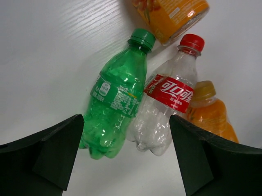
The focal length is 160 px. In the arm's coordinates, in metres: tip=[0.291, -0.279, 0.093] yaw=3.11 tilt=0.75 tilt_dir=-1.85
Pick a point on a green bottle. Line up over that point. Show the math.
Green bottle: pixel (117, 106)
Going straight down, the gripper lands at: (122, 111)
Offset right in the picture ≈ -0.005 m
Offset up in the picture ≈ 0.007 m
Picture right, in the arm's axes = (cos(yaw), sin(yaw)) = (cos(3.11), sin(3.11)) = (-1.000, 0.032)
Picture up, in the arm's axes = (-sin(yaw), cos(yaw)) = (-0.032, -1.000)
Move = offset right × picture right + offset up × picture up = -0.005 × (-1.000, 0.032) + 0.007 × (-0.032, -1.000) = (0.005, -0.007) m
New position = tip + move = (0.291, -0.279) + (0.005, -0.007) = (0.296, -0.286) m
Distance to move = √(0.005² + (-0.007)²) = 0.009 m
Lined up already (within 0.02 m)? 0.009 < 0.02, so yes
